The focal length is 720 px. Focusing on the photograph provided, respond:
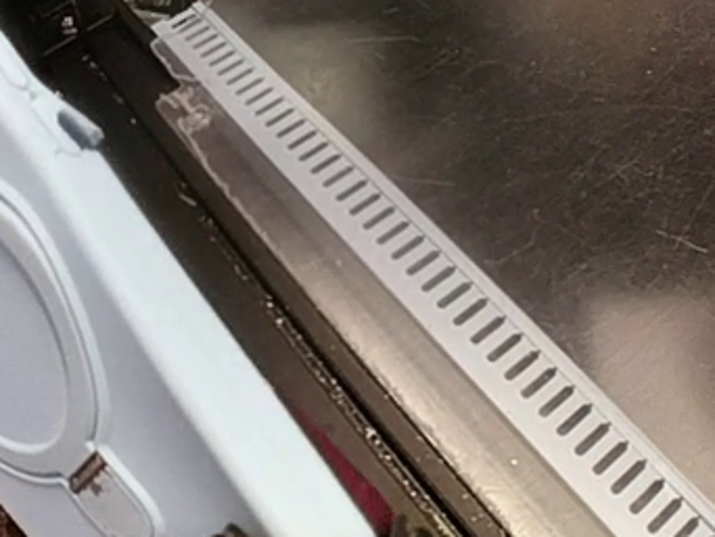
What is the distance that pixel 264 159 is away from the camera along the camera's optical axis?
0.367 meters

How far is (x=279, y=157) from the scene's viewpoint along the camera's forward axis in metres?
0.367

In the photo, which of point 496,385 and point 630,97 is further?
point 630,97

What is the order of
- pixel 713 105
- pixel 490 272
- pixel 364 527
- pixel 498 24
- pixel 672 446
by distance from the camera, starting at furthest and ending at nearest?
pixel 498 24
pixel 713 105
pixel 490 272
pixel 672 446
pixel 364 527

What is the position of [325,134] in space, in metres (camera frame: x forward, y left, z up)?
(0.372, 0.017, 0.070)

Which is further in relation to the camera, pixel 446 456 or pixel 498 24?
pixel 498 24

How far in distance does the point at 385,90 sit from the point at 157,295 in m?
0.312

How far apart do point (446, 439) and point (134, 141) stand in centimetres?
23.8

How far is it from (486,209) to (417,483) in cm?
13.3

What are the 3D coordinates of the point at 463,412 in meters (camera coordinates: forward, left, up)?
(0.288, -0.043, -0.059)

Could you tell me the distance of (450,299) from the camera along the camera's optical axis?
1.033 feet

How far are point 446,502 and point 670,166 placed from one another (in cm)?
20.0

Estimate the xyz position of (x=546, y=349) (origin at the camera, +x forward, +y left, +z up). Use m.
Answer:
(0.299, -0.080, -0.036)

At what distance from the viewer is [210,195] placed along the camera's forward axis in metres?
0.359

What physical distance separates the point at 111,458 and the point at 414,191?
0.263m

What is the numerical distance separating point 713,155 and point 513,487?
20.2 centimetres

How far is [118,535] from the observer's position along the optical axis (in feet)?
0.358

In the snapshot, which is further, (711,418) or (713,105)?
(713,105)

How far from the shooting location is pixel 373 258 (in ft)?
1.084

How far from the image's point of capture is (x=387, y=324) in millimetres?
312

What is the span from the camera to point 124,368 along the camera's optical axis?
0.308ft

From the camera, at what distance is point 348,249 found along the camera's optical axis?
33.4cm

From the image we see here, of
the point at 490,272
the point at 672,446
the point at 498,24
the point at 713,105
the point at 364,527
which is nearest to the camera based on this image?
the point at 364,527
